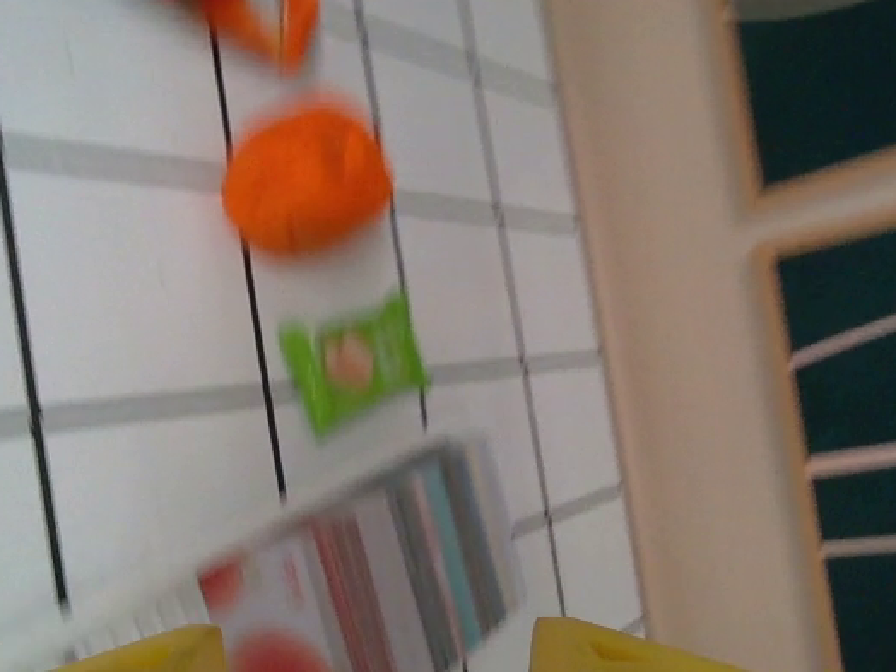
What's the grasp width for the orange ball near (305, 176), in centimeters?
7.3 centimeters
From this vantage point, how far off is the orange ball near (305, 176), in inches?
10.8 inches
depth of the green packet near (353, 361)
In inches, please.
12.7 inches
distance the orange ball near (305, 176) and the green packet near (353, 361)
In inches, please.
3.5 inches
